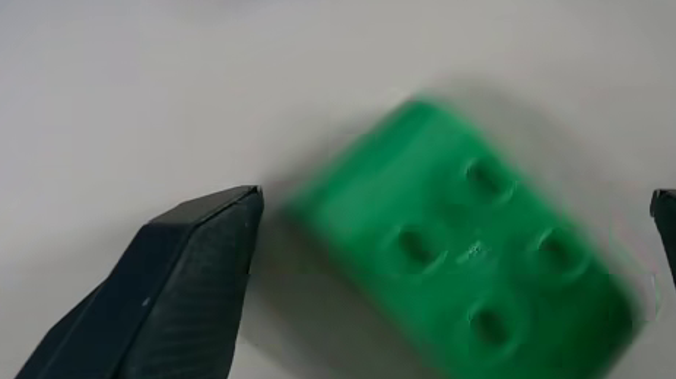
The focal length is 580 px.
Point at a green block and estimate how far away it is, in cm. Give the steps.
Location: (501, 292)
Edge pixels: (407, 334), (547, 202)
Size in the image = sqrt((547 - 407)**2 + (334 - 202)**2) = 192 px
Physical size ~ 3.3 cm
Distance from the camera = focal length * physical size / size in the image = 580 * 3.3 / 192 = 10.0 cm
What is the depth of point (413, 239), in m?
0.094
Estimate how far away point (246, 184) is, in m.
0.110
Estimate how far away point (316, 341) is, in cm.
10.0
